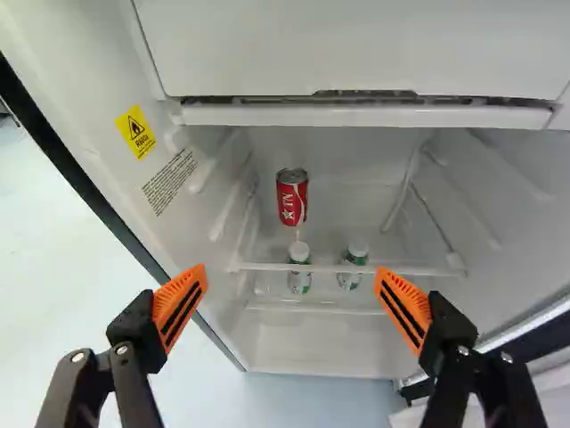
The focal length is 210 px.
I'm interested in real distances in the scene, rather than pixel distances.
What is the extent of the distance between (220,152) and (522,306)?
443 mm

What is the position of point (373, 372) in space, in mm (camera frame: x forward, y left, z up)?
(566, -214, -403)

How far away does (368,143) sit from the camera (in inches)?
18.56

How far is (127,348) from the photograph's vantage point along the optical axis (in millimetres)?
99

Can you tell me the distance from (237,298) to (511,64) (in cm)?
47.1

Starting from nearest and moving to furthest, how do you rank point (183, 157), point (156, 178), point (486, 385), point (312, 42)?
point (486, 385) → point (312, 42) → point (156, 178) → point (183, 157)

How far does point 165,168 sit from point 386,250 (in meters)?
0.54

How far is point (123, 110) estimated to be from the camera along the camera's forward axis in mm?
152

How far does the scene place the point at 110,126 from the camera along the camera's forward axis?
144mm

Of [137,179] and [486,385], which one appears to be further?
[137,179]

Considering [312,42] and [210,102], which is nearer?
[312,42]

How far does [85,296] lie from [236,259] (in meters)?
0.77

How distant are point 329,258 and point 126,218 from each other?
471 millimetres

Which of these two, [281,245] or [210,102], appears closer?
[210,102]

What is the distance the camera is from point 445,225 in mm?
388

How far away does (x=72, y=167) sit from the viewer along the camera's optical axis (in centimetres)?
14.2

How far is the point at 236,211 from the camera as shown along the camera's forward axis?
0.40 meters

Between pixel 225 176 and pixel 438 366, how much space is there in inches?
13.00

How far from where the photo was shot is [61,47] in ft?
0.36

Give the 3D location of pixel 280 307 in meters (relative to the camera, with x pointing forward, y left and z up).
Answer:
(0.483, 0.030, -0.193)

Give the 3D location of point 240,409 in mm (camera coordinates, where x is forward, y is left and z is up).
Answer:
(531, 135, -475)

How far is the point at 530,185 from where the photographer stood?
9.46 inches

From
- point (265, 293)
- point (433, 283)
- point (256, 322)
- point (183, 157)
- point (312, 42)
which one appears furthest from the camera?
point (256, 322)
